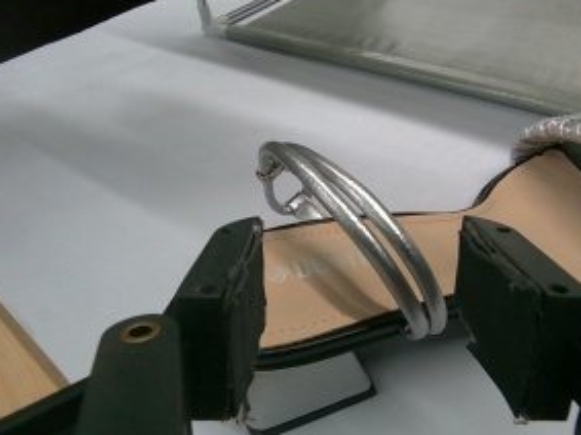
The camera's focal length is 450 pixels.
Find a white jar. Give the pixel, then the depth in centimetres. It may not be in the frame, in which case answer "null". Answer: null
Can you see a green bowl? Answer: no
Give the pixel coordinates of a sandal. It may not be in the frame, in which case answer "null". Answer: (567, 204)
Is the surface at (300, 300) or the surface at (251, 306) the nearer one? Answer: the surface at (251, 306)
